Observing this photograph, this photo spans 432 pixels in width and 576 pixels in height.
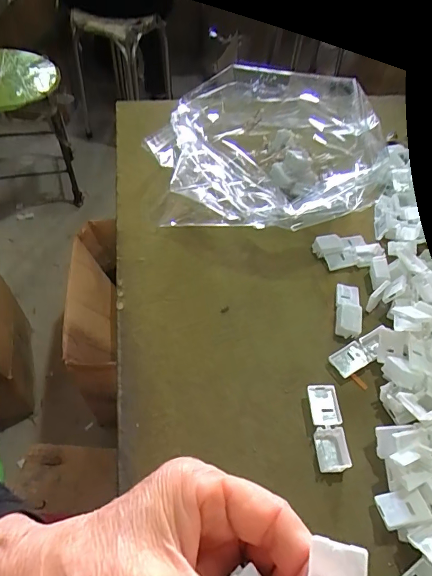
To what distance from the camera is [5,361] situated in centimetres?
93.7

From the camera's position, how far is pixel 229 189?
36.5 centimetres

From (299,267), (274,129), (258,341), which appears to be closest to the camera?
(258,341)

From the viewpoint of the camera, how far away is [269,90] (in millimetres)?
428

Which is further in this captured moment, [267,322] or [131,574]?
[267,322]

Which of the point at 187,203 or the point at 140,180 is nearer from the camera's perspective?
the point at 187,203

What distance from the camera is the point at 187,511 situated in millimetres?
151

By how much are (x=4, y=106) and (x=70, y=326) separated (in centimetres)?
70.3

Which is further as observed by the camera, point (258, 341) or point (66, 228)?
point (66, 228)

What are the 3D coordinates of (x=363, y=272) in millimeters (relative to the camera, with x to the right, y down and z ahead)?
(139, -14, 368)

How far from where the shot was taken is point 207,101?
1.501ft

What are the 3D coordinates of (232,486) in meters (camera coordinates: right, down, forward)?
(0.007, 0.080, 0.156)

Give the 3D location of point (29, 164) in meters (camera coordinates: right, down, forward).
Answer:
(-0.805, -0.531, 1.680)

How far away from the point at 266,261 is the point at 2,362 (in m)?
0.821

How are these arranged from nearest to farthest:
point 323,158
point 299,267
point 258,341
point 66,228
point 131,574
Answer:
point 131,574 → point 258,341 → point 299,267 → point 323,158 → point 66,228

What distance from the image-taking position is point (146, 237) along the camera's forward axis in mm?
384

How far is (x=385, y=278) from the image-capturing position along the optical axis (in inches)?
13.42

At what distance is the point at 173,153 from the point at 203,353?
22.8cm

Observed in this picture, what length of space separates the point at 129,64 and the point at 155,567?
203.9 cm

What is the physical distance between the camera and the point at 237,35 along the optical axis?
1933 mm

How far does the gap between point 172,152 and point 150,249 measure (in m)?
0.117

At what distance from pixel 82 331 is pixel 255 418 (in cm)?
63.8

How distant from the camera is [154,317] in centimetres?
32.3
